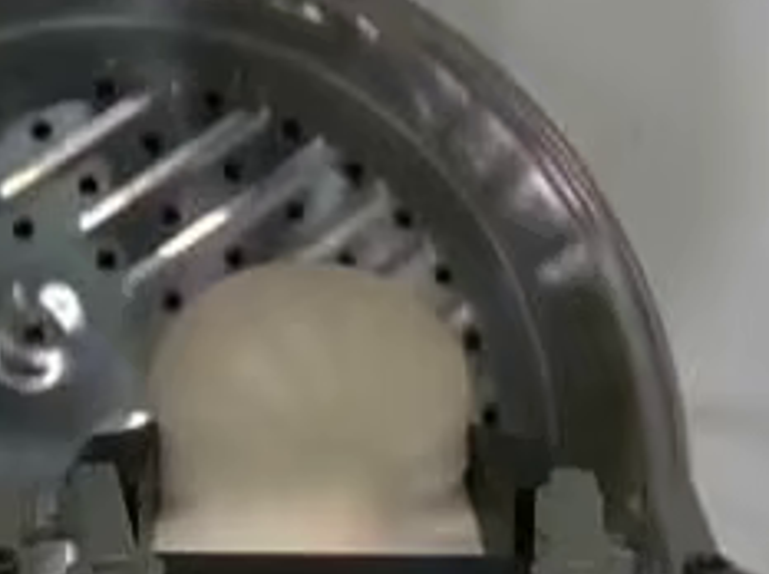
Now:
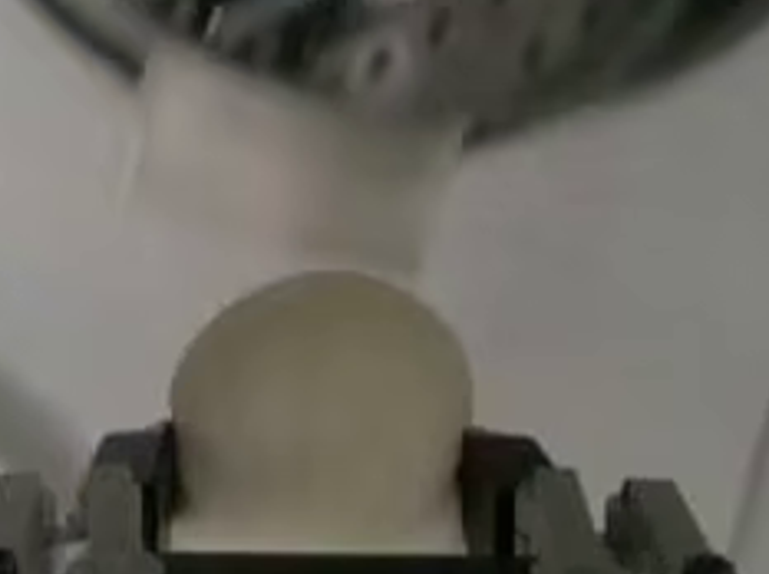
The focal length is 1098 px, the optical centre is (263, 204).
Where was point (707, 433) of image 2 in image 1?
out of view
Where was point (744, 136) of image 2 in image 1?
out of view
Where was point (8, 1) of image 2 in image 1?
out of view
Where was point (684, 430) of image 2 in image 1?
out of view
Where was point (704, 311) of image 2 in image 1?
out of view
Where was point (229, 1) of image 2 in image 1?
out of view
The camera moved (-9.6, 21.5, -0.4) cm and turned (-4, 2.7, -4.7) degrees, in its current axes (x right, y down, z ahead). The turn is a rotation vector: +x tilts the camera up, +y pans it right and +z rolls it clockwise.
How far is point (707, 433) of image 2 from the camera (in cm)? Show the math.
Same point in image 1: out of view, so can't triangulate
Depth by eye ≈ 51.7 cm
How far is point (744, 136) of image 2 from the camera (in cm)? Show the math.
Same point in image 1: out of view, so can't triangulate
Depth by eye ≈ 53.3 cm
